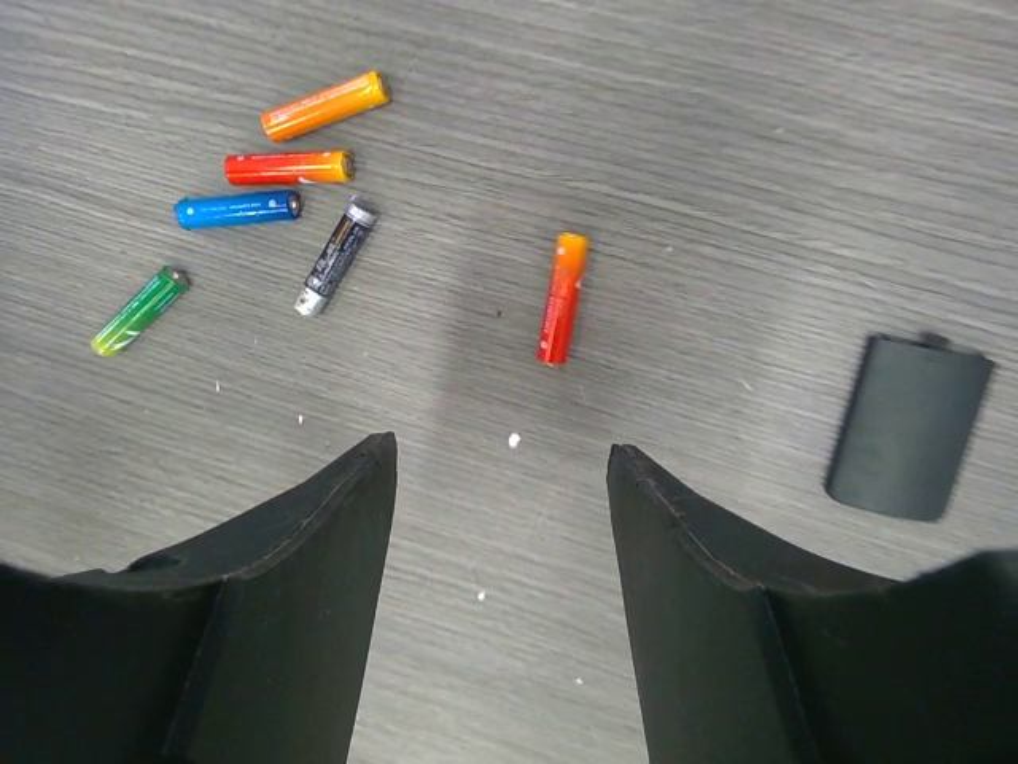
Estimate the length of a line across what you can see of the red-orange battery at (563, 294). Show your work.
Real span ≈ 4.2 cm
Edge pixels: (551, 364), (574, 234)
Span in pixels = √((574 - 551)² + (364 - 234)²) = 132 px
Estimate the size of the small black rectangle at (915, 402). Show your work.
Real span ≈ 6.0 cm
Edge pixels: (881, 514), (936, 337)
Span in pixels = √((936 - 881)² + (514 - 337)²) = 185 px
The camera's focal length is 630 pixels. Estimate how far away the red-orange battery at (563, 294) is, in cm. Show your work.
Distance from the camera = focal length × real span / span in pixels = 630 × 4.2 / 132 = 20.0 cm
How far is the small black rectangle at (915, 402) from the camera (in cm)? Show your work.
Distance from the camera = focal length × real span / span in pixels = 630 × 6.0 / 185 = 20.4 cm
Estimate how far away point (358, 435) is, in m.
0.228
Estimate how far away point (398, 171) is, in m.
0.211
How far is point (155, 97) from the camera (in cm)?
21.7
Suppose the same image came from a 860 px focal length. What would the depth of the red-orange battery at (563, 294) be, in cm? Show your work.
Distance from the camera = focal length × real span / span in pixels = 860 × 4.2 / 132 = 27.4 cm
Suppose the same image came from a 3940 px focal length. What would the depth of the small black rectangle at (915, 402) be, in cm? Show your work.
Distance from the camera = focal length × real span / span in pixels = 3940 × 6.0 / 185 = 127.8 cm
